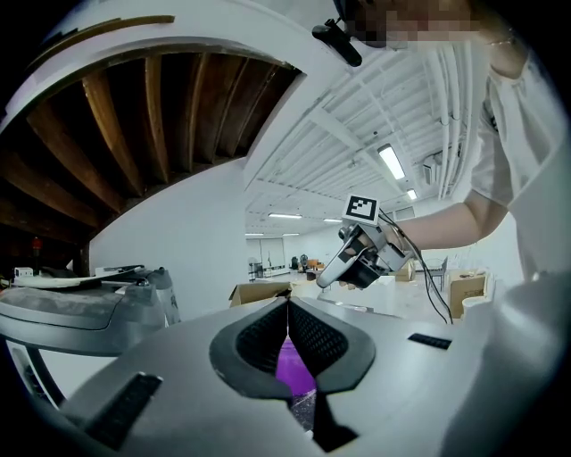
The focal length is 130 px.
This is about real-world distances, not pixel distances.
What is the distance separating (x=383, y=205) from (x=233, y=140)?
193.64 inches

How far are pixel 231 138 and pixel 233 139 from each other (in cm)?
2.2

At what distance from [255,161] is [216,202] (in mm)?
743

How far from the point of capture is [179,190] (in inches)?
47.04

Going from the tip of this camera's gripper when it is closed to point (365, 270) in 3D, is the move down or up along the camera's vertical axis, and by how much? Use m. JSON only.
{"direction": "down", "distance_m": 0.026}

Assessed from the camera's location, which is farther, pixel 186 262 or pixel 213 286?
pixel 213 286

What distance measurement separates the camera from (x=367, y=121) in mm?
1299

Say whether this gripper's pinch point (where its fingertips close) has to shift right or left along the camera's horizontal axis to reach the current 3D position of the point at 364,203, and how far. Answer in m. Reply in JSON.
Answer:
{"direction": "right", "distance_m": 0.146}

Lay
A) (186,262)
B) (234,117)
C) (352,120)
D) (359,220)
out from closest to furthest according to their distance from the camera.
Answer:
(359,220) < (234,117) < (186,262) < (352,120)

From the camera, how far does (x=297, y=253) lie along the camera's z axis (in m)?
5.860

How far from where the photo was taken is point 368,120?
127.8 centimetres

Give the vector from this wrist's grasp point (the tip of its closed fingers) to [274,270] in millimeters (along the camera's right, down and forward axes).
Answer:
(-448, 1586, 5052)

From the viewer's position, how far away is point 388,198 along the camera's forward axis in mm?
3773

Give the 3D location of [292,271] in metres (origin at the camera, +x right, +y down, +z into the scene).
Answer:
(0.274, 1.780, 5.368)

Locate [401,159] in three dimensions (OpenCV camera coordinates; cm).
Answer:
(213.2, -128.0, 186.9)

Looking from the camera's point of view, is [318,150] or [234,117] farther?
[318,150]

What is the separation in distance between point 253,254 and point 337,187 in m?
3.603

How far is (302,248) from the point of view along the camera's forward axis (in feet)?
19.188

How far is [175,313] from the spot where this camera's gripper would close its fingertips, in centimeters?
119.0

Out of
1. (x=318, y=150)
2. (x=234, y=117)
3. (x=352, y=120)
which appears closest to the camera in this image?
(x=234, y=117)

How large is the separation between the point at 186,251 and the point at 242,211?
0.819 meters

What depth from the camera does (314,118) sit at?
3.660ft

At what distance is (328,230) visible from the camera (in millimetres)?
5506

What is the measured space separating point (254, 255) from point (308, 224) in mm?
2308

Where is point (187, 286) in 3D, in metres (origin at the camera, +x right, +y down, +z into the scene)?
(-0.995, 0.588, 1.135)

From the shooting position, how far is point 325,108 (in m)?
1.173
